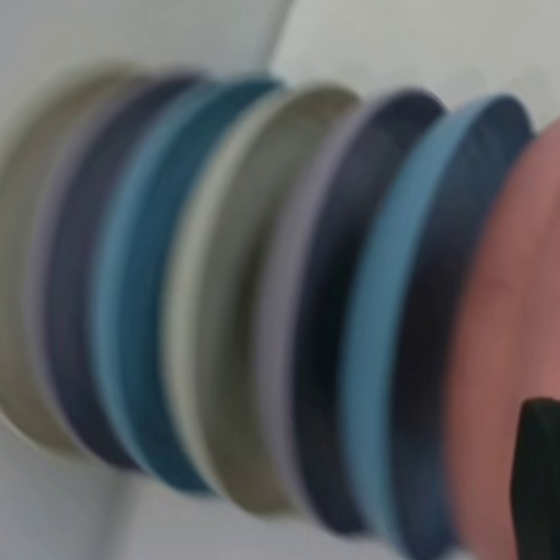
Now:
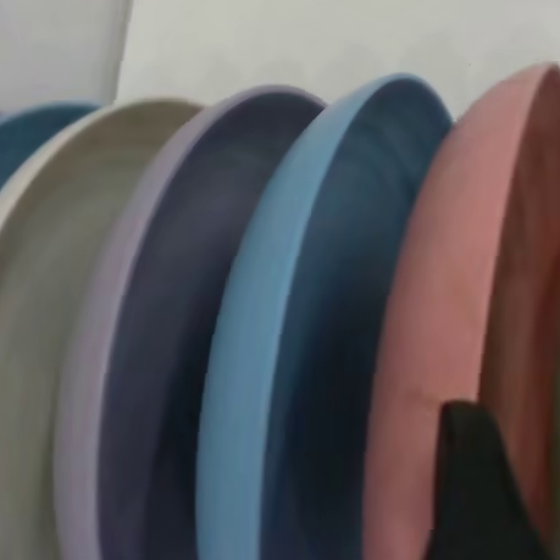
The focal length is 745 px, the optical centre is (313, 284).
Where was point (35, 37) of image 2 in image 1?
[221, 16]
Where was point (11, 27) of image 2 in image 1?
[207, 5]
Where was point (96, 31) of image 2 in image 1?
[264, 19]
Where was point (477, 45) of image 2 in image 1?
out of view
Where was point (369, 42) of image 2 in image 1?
[482, 72]
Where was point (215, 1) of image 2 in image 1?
[364, 15]
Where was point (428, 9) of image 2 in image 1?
[536, 56]
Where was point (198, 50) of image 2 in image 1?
[342, 51]
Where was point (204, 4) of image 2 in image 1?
[354, 15]
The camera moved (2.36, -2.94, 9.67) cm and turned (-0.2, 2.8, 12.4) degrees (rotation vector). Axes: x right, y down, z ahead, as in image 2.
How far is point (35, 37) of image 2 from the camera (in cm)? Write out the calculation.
Match in image 1: (221, 16)
Lens distortion: small
Without the rotation = (221, 16) rotated by (0.2, -2.8, -12.4) degrees = (127, 41)
Parallax in x = 127 − 35 = 92 px
Pixels from centre = 127 − 313 = -186 px
Depth = (focal length × move right − pixels from centre × move ahead) ÷ parallax = (745 × 2.36 − (-186) × 9.67) ÷ 92 = (1758.2 − (-1798.62)) ÷ 92 = 3556.82 ÷ 92 = 38.7 cm
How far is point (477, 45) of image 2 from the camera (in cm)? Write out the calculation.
Match in image 1: out of view, so can't triangulate
Depth by eye ≈ 36.3 cm
